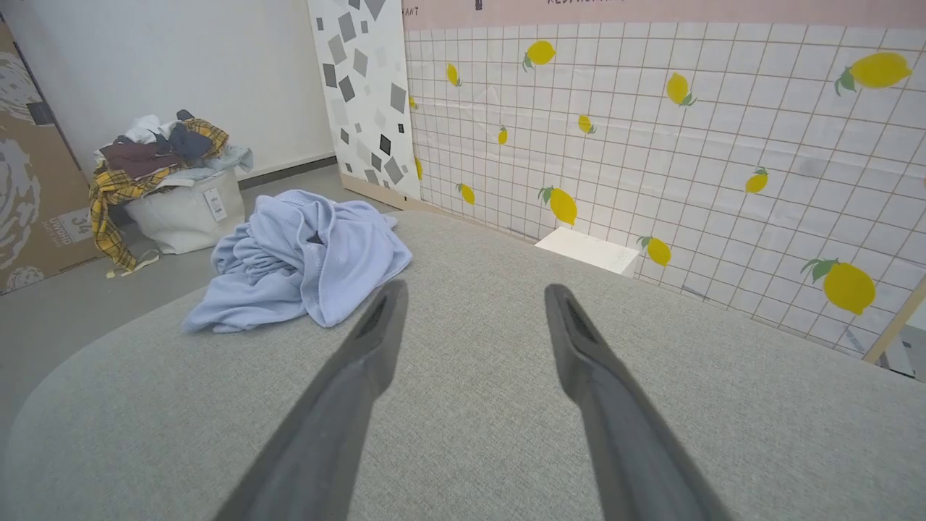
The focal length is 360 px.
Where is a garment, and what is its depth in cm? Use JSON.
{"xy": [303, 257], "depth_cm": 31.6}
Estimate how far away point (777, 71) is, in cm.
58.2
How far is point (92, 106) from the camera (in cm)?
127.3
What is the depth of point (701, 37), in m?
0.633
